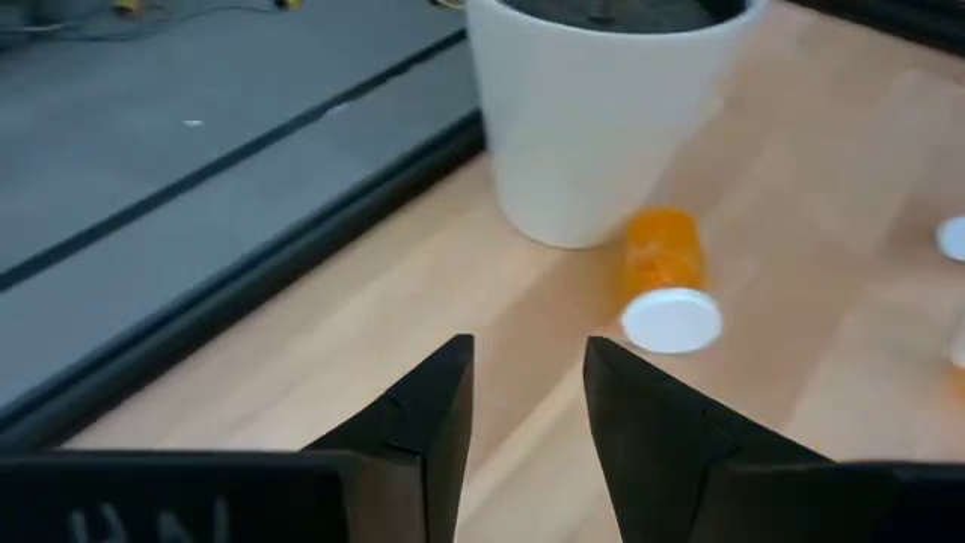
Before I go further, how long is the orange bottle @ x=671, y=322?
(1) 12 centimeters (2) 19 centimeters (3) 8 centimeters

(3)

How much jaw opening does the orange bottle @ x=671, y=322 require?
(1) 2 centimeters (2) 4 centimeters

(2)

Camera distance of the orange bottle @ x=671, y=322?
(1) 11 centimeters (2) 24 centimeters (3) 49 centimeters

(2)

